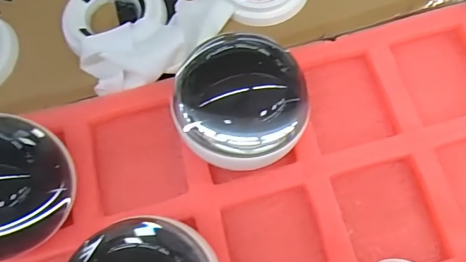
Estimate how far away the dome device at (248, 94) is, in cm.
23.4
